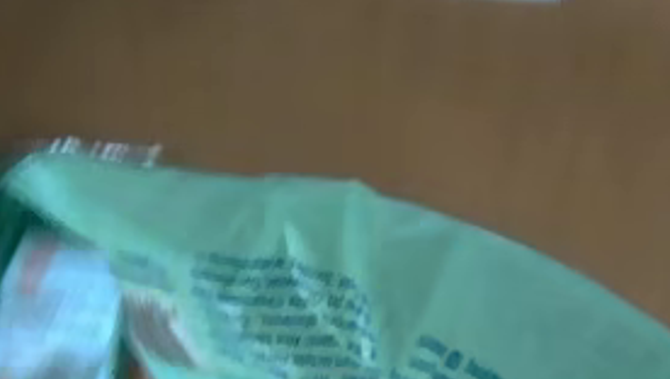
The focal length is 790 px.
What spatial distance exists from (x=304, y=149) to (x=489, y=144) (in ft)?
0.305

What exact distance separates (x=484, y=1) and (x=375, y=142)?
3.54 inches

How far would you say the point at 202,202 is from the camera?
0.112 metres

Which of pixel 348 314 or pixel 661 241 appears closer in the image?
pixel 348 314

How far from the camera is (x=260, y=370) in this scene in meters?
0.107

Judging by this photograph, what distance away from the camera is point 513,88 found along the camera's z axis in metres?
0.378

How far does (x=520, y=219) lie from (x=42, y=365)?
239 mm

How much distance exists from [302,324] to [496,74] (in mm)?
304

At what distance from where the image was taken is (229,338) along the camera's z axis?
0.109m

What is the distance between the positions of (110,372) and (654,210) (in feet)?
0.893

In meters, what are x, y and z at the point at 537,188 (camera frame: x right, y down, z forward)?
(0.097, -0.001, 0.367)

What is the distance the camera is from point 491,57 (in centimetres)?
38.4

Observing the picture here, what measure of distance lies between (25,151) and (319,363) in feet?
1.277

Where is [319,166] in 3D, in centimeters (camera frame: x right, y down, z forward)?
(-0.6, -1.2, 40.2)

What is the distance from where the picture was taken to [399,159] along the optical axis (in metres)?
0.390

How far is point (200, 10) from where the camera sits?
0.436 meters

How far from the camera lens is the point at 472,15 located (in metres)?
0.391

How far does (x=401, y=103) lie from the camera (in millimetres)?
394

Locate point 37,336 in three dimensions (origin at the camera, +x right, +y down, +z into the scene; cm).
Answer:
(-13.9, 7.1, 41.3)
